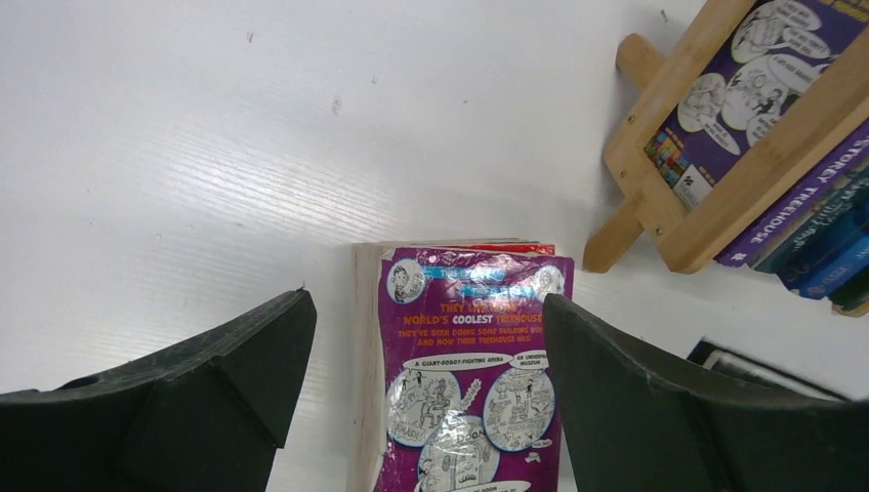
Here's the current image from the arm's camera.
[request] When the purple book @ x=791, y=36 is pulled away from the purple paperback @ x=471, y=417, which side of the purple book @ x=791, y=36 goes last, right or left?
[reply] Left.
[request] Drawing a vertical divider line midway between the purple book @ x=791, y=36 and the purple paperback @ x=471, y=417, which side of it is the purple book @ x=791, y=36 on, right or left?
[reply] Right.
[request] Reading the photo as a north-up map, which of the purple book @ x=791, y=36 or the purple paperback @ x=471, y=417 would you reach first when walking in from its northern edge?
[reply] The purple book.
[request] If this photo were rotated 180 degrees, which would then sit nearer the top edge, the purple paperback @ x=471, y=417 or the purple book @ x=791, y=36?
[reply] The purple paperback.
